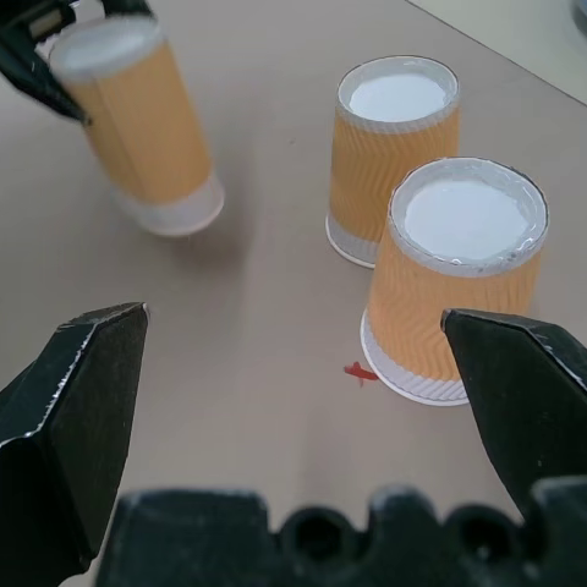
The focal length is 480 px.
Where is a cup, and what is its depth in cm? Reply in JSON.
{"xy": [468, 219], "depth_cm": 17.0}
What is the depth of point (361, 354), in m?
0.239
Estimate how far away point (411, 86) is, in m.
0.220
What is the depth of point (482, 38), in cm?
38.7
